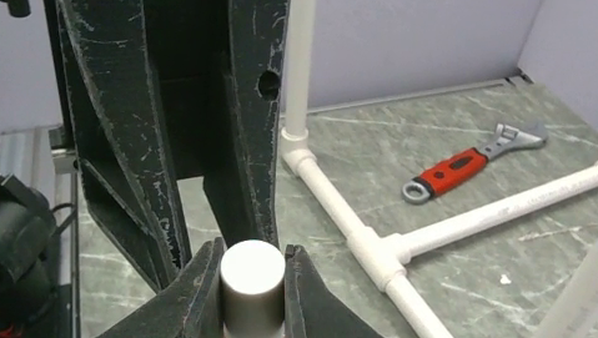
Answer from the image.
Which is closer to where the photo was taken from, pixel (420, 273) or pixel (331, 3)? Pixel (420, 273).
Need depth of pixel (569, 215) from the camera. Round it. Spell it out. Sixty-five centimetres.
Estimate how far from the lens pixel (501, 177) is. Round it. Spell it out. Seventy centimetres.
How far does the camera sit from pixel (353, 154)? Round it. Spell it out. Seventy-two centimetres.
